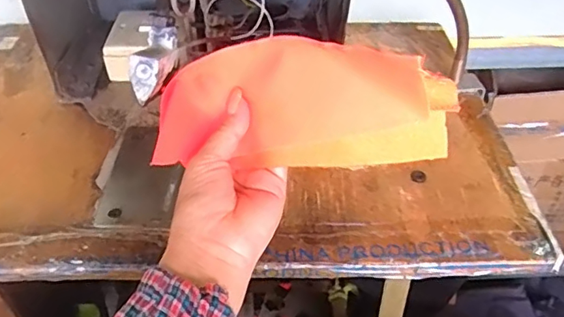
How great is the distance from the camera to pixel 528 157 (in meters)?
1.029

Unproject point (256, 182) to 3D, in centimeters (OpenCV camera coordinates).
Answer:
(-1.8, 1.7, 36.5)

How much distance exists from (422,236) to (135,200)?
0.792 feet

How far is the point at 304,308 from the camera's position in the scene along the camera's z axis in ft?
3.992

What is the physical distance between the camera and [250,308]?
1204 millimetres

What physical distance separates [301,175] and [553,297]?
3.256 feet

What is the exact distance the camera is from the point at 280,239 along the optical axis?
0.423 m

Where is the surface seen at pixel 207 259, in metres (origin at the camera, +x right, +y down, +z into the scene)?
(-0.045, 0.061, 0.318)

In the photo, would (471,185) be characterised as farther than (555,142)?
No

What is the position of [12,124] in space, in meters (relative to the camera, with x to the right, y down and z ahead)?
(-0.272, -0.034, 0.528)

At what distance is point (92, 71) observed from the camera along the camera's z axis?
22.67 inches

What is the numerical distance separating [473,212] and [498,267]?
54 mm

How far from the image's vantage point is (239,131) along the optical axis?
36.3 centimetres

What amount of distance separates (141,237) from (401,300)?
0.301 metres

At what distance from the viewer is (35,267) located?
400 mm

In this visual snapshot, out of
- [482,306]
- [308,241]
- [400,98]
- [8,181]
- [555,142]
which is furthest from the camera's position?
[482,306]

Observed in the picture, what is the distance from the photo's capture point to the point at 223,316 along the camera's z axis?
30.1cm

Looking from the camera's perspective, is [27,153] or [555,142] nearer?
[27,153]

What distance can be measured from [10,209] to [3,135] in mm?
111

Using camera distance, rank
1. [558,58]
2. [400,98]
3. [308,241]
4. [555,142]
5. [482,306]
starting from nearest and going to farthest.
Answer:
[400,98] < [308,241] < [558,58] < [555,142] < [482,306]

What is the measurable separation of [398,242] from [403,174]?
81 mm

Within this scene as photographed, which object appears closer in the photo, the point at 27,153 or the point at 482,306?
the point at 27,153

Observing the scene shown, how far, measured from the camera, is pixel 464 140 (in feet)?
1.681
